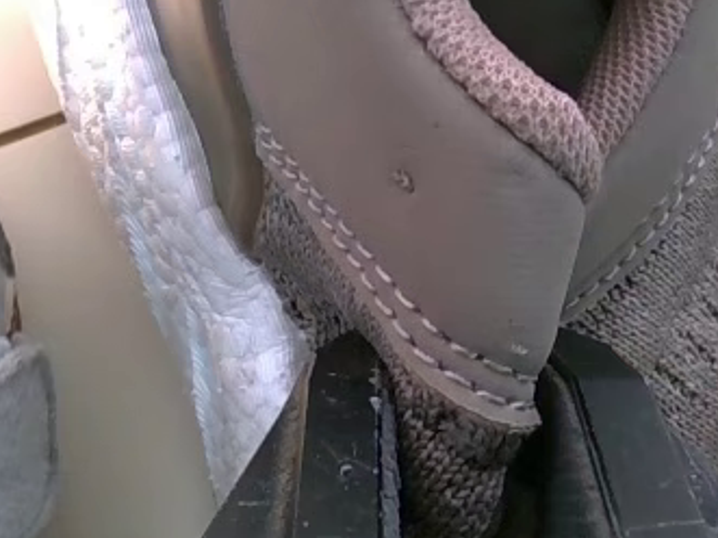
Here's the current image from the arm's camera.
Prompt: Judging from the image, how far is the surface at 484,460 from the surface at 332,452? (in centimeters)
Response: 1.5 centimeters.

Prompt: So how far away from us is the surface at 372,250 in this picture?
A) 7.6 centimeters
B) 5.4 centimeters
C) 15.0 centimeters
D) 10.7 centimeters
Response: A

Prompt: Calculate the distance from the surface at 411,18 to the surface at 148,81.
A) 4.2 centimeters
B) 8.6 centimeters
Response: A

Prompt: What distance is the surface at 131,215 from the camera at?
A) 10.7 centimeters
B) 15.9 centimeters
Response: A

Prompt: Give me the direct distance from the surface at 235,122 to the surface at 372,250. (in centimeters)
Response: 2.2 centimeters.

